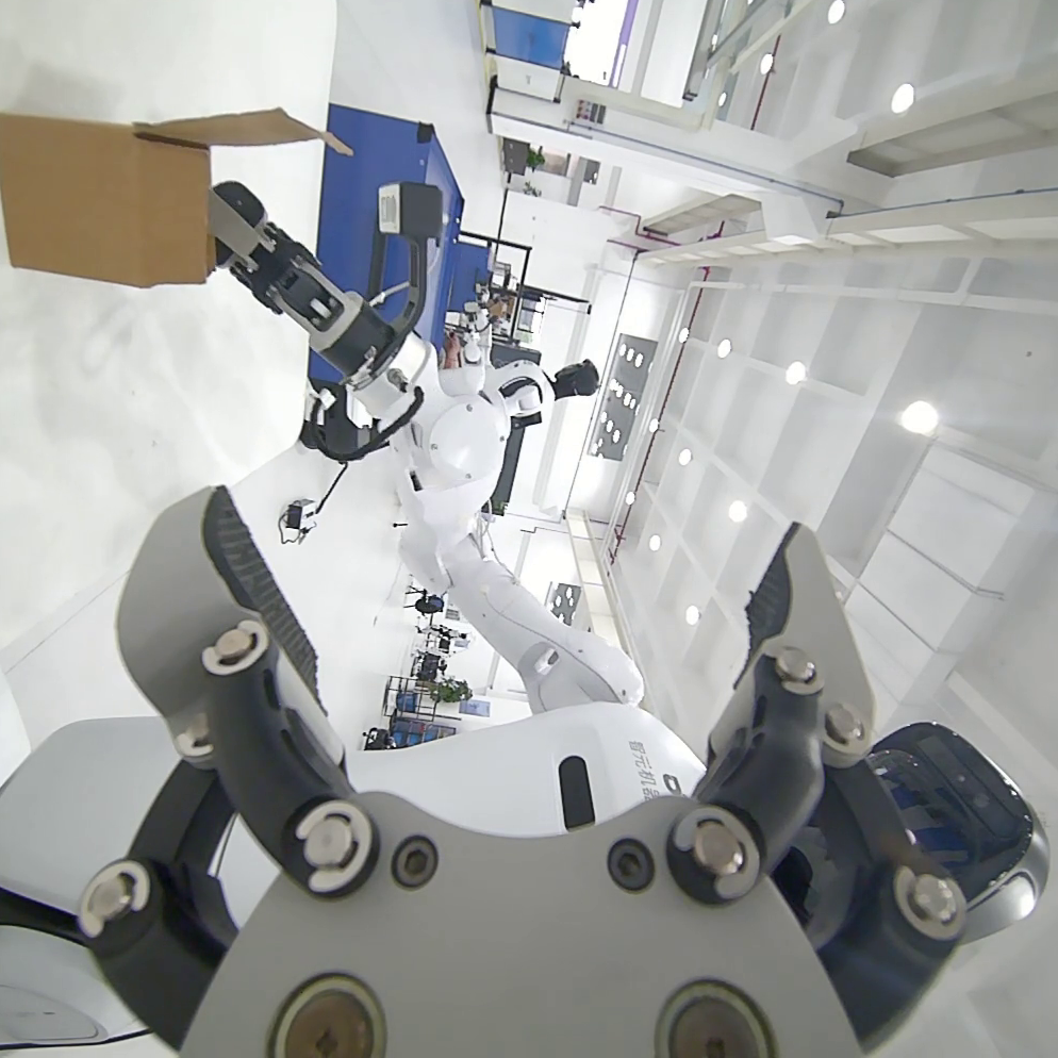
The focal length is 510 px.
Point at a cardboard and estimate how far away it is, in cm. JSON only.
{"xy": [100, 201], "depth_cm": 26.2}
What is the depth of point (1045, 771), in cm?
314.7
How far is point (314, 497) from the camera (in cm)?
311.5
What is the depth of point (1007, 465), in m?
3.77
